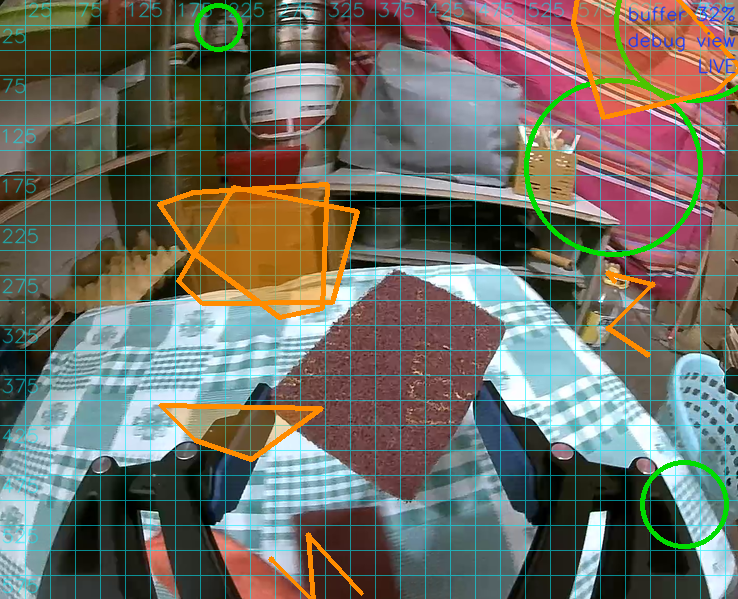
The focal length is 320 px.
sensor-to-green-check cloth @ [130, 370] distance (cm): 28
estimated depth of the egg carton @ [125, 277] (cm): 56
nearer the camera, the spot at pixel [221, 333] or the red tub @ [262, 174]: spot at pixel [221, 333]
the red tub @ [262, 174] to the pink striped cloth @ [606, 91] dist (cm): 117
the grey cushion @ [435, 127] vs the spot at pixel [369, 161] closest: grey cushion @ [435, 127]
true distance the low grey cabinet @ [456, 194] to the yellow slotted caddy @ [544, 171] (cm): 24
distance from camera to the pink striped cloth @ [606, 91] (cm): 70
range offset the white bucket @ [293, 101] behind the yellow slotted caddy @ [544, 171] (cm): 11
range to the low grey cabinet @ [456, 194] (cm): 67
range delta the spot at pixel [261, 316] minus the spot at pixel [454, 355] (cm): 25
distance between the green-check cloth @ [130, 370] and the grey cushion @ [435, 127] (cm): 78
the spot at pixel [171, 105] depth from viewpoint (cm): 53
